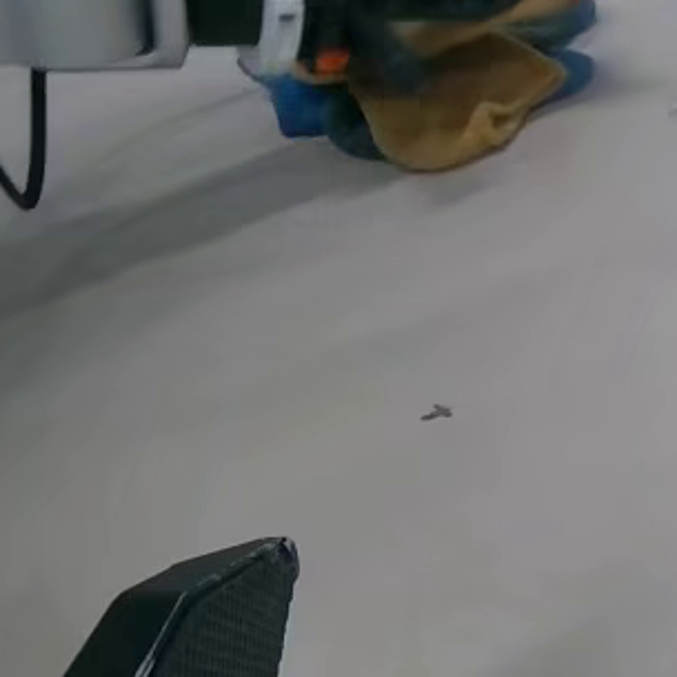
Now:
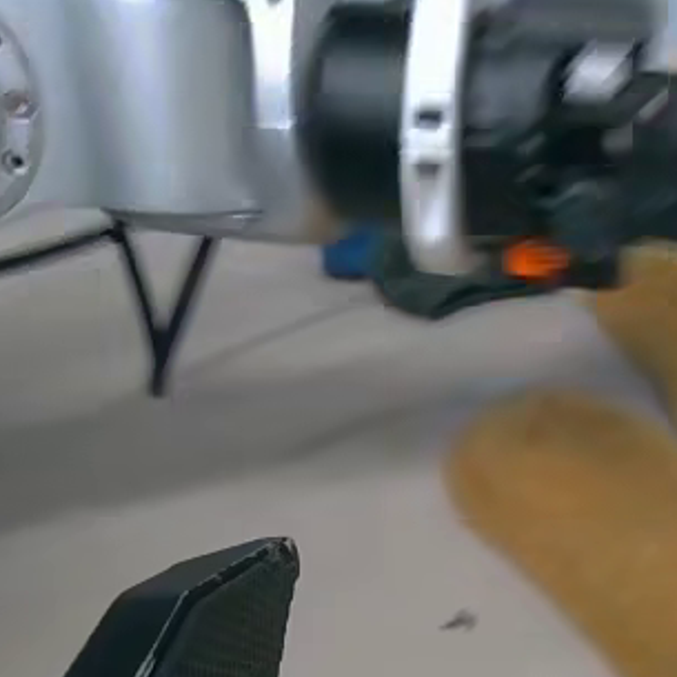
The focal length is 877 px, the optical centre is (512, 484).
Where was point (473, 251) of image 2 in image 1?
moved
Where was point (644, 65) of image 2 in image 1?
out of view
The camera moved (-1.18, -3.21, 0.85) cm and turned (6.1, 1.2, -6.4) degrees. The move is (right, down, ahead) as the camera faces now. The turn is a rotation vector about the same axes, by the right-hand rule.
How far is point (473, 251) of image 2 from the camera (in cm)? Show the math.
Match in image 1: it moved, so can't triangulate
Depth by eye ≈ 19.7 cm
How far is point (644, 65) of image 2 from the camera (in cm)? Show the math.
Match in image 1: out of view, so can't triangulate
Depth by eye ≈ 16.8 cm
